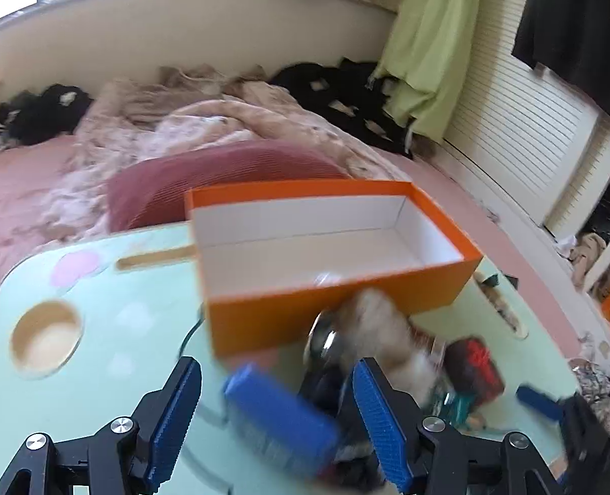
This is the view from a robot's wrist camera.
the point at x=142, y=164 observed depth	398 mm
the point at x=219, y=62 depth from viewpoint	1137 mm
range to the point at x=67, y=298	213 mm
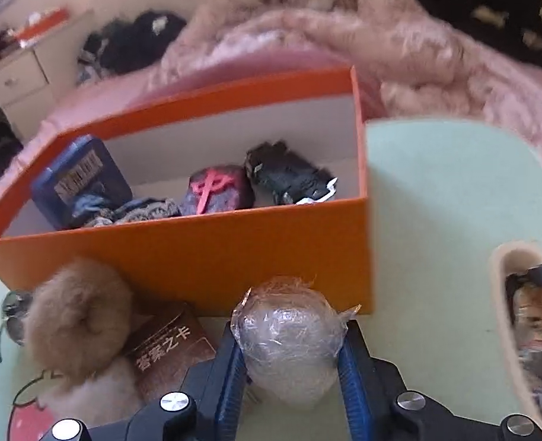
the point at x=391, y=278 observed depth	168 mm
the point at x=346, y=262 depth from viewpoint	132 mm
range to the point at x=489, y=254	162 mm
